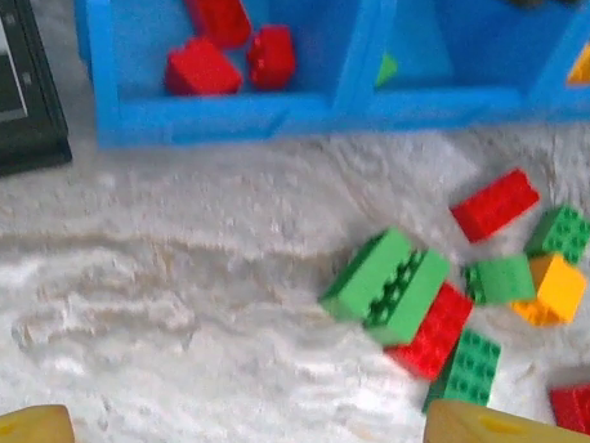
In the frame, are the jaws right or left of the red lego near 509,196?
(a) left
(b) right
(a)
So, are my fingers currently right of the small green brick near 563,233?
(a) No
(b) Yes
(a)
